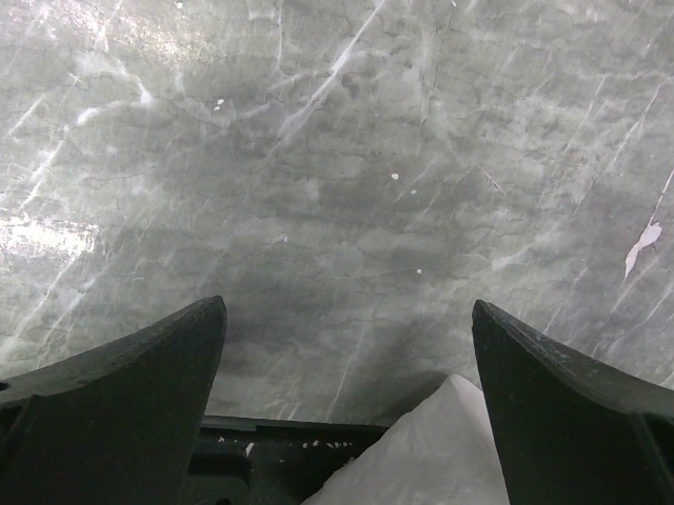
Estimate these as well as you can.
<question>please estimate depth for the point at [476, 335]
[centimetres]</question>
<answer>14 cm</answer>
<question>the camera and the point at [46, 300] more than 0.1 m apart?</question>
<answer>yes</answer>
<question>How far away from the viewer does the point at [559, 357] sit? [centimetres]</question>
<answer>9 cm</answer>
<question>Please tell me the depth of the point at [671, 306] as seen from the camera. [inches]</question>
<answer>10 in</answer>
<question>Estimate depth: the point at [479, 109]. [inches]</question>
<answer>7 in</answer>
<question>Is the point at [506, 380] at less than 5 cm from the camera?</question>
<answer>no</answer>
